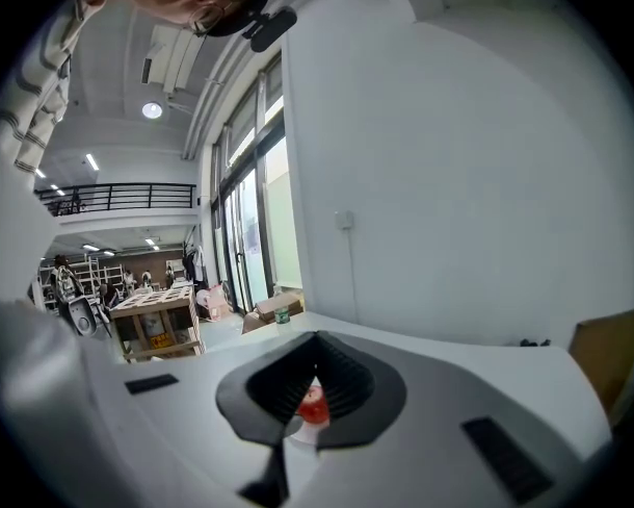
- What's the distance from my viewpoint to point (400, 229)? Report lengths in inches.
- 23.7 inches
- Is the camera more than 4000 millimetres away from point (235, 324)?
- no
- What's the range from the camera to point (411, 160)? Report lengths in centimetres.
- 53.1 centimetres
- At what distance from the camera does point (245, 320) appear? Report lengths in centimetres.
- 106.3 centimetres
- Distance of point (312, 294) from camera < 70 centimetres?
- no
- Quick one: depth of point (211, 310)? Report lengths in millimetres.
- 2680 millimetres
